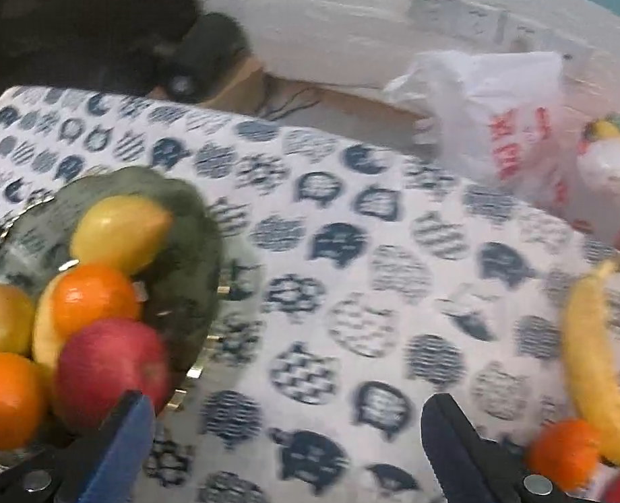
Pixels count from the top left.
the loose banana at [594, 354] camera depth: 0.219 m.
the spot at pixel [53, 44] distance from viewpoint: 0.572 m.
range to the spot at pixel [20, 201]: 0.376 m.
lens-to-spot at pixel [370, 271] distance: 0.271 m.
